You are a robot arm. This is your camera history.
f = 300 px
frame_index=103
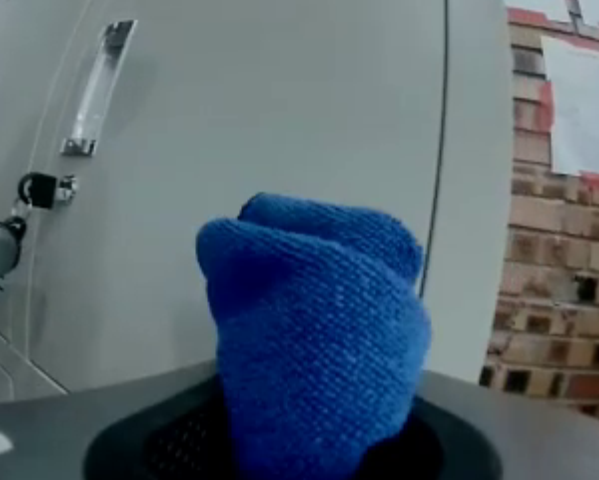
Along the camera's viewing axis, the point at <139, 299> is 0.156 metres out.
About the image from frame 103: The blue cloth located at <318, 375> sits 0.046 metres from the camera.
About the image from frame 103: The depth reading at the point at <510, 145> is 0.106 metres.
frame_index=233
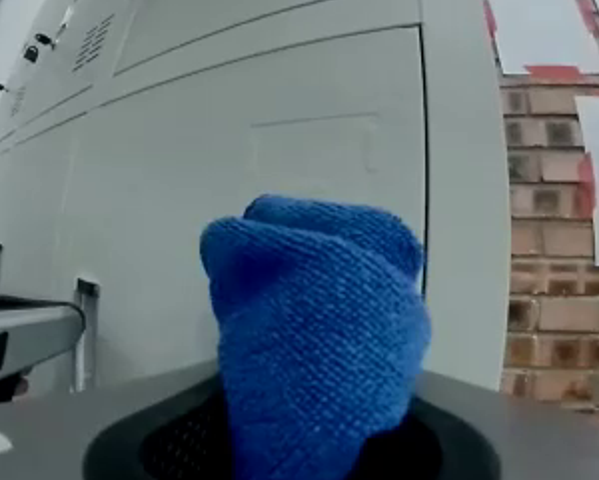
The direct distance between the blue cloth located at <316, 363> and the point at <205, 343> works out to 0.118 metres.
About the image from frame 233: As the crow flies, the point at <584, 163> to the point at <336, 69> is 0.528 metres.
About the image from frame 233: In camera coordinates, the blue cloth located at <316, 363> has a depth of 0.048 metres.
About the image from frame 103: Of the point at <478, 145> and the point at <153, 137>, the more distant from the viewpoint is the point at <153, 137>.
